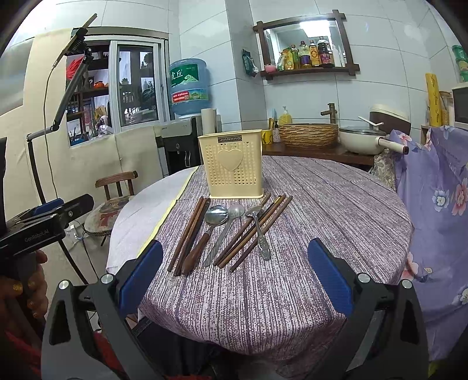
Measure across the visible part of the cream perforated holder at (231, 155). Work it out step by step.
Actual size ~ 13.0 cm
Edge pixels: (204, 166), (261, 163)
Size in the image = sqrt((261 - 204)**2 + (166 - 163)**2) = 57 px
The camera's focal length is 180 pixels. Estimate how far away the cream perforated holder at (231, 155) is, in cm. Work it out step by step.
Distance = focal length * actual size / size in the image = 180 * 13.0 / 57 = 41.1 cm
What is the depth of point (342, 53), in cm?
80.7
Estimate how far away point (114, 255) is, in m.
0.25
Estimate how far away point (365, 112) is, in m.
0.93
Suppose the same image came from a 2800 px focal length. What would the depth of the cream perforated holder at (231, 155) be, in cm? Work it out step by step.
Distance = focal length * actual size / size in the image = 2800 * 13.0 / 57 = 638.6 cm
